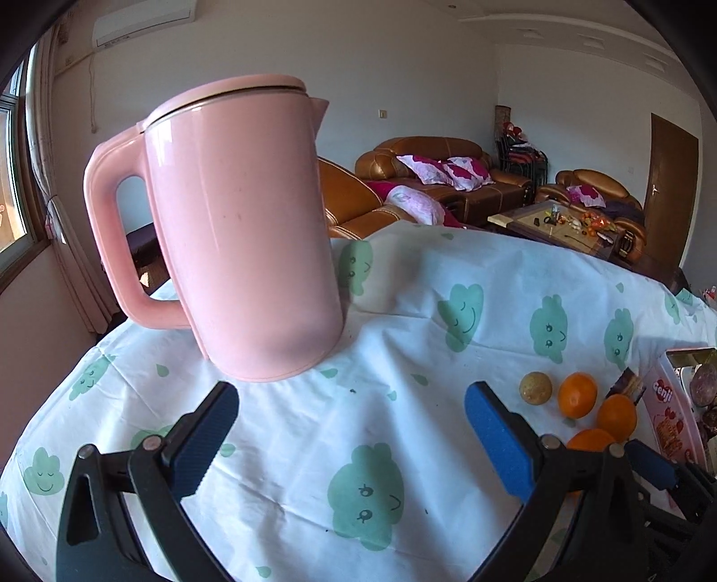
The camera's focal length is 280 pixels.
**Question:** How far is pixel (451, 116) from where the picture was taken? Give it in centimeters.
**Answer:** It's 268.4cm away.

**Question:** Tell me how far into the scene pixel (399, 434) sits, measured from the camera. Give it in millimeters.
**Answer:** Close to 160mm.

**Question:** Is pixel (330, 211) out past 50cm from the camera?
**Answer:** yes

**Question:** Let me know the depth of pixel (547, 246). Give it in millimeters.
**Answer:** Depth: 230mm.

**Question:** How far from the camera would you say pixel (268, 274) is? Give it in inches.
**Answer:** Around 6.9in.

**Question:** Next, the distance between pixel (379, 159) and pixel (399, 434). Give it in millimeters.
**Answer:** My estimate is 2461mm.

